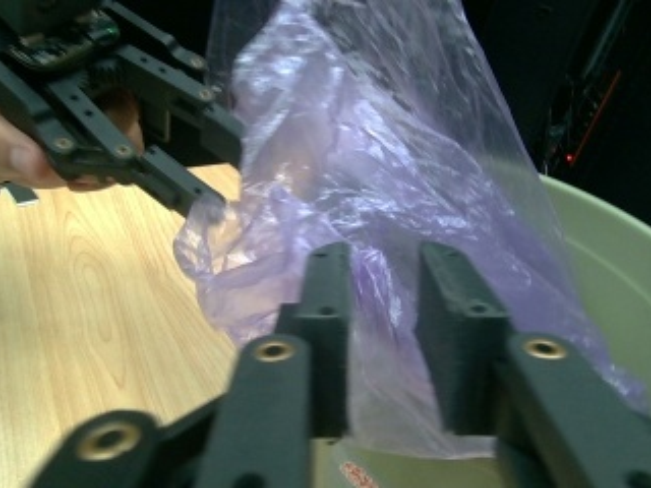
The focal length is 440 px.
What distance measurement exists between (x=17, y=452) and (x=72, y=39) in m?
0.253

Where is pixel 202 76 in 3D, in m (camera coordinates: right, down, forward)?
(-0.063, -0.086, 0.230)

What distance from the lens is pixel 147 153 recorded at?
19.3 centimetres

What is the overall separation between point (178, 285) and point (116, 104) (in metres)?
0.227

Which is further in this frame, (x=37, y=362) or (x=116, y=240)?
(x=116, y=240)

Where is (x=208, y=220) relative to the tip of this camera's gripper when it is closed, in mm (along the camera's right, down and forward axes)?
(-61, -16, 71)

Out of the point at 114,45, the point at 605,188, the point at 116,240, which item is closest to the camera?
the point at 114,45

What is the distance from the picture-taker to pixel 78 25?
213 millimetres

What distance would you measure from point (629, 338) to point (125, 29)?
1.065 feet

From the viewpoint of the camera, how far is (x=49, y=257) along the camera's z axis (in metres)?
0.433

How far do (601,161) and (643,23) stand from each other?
0.521m

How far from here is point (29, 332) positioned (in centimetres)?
36.1

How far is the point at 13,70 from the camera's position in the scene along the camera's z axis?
7.74 inches

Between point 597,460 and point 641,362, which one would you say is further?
point 641,362

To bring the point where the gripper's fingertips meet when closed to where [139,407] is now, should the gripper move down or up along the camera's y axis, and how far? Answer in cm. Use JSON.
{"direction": "down", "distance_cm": 11.2}

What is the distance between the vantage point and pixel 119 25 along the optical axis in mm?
227

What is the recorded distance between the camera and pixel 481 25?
1.526 metres

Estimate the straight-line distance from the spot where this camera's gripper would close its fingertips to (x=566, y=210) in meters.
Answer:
0.223

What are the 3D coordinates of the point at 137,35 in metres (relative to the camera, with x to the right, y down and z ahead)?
(-0.095, -0.106, 0.228)

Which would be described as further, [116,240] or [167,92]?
[116,240]

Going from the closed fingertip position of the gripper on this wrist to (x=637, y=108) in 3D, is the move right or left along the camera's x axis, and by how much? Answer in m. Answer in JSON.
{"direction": "right", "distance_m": 1.161}

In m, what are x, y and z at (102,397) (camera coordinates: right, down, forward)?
(-0.161, 0.112, 0.326)

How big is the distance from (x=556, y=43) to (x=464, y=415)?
5.244ft

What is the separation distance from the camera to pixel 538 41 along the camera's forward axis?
1.395 metres

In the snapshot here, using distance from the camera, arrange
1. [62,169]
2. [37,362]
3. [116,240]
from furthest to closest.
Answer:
1. [116,240]
2. [37,362]
3. [62,169]

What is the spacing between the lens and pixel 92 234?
1.539 ft

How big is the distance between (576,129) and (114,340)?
80.75 inches
